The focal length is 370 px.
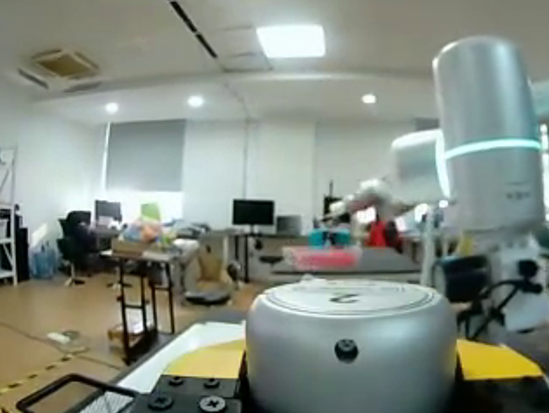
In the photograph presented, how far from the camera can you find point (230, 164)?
507.6cm

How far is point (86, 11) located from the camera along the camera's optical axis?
2.564m

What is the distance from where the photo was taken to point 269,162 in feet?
16.406

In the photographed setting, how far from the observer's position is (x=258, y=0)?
8.606 ft

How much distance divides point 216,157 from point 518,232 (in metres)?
4.994

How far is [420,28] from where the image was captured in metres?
2.836

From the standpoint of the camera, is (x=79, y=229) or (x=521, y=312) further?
(x=79, y=229)

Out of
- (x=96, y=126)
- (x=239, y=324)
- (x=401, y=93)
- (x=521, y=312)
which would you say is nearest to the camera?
(x=521, y=312)

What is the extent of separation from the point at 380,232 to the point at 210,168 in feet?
8.188

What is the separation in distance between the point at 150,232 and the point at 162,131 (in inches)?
130.94

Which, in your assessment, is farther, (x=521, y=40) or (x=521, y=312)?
(x=521, y=40)

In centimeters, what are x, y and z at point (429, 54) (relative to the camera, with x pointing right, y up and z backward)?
(153.8, 156.7, -331.4)

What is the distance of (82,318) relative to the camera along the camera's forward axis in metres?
3.050

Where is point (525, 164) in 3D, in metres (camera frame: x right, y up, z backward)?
(0.218, 0.035, -0.269)

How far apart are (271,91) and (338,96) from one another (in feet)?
2.845

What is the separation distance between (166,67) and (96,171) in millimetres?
2632

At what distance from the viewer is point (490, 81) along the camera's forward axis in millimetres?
279

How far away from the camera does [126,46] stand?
334.3 cm

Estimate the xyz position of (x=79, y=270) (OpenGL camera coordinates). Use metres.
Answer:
(-2.959, -0.966, -4.925)

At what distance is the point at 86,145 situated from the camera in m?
5.496

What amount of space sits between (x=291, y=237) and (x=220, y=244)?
977 millimetres

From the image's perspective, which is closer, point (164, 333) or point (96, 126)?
point (164, 333)

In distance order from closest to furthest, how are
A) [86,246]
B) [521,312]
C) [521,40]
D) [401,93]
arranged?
[521,312] < [521,40] < [401,93] < [86,246]
